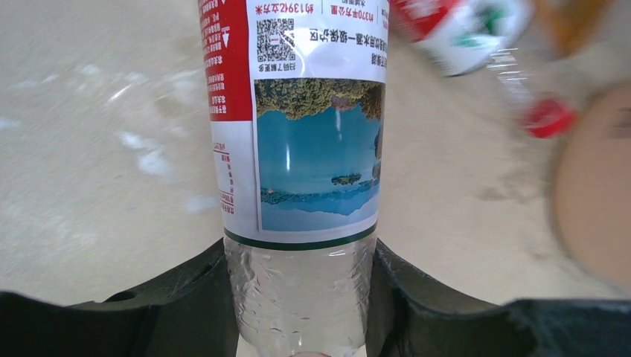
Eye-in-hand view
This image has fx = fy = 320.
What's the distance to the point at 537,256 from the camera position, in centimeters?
32.3 centimeters
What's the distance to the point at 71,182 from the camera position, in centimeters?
18.1 centimeters
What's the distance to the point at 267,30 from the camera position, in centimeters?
7.4 centimeters
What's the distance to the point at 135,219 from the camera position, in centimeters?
19.5 centimeters
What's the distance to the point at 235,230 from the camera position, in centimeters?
9.4 centimeters
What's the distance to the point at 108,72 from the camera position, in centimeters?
18.0 centimeters
